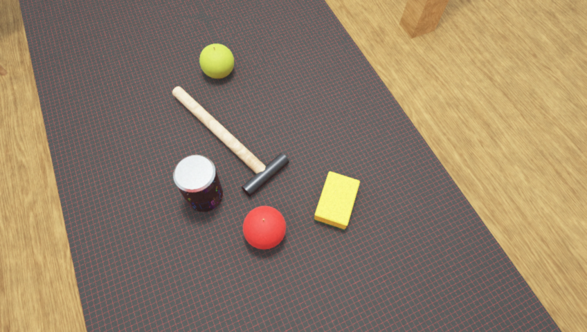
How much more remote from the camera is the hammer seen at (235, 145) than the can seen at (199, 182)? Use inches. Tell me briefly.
5.3 in.

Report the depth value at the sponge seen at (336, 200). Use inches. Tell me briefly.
Maybe 28.7 in.

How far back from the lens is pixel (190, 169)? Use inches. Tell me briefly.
The camera is 26.1 in from pixel (190, 169).

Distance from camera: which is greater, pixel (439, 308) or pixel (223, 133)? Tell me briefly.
Pixel (223, 133) sits farther back.

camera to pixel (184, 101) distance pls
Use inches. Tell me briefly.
Around 32.9 in.

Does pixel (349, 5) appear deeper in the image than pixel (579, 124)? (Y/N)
Y.

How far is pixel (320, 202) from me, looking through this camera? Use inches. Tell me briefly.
Roughly 28.6 in.

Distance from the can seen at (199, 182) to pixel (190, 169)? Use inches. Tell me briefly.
It comes to 1.3 in.

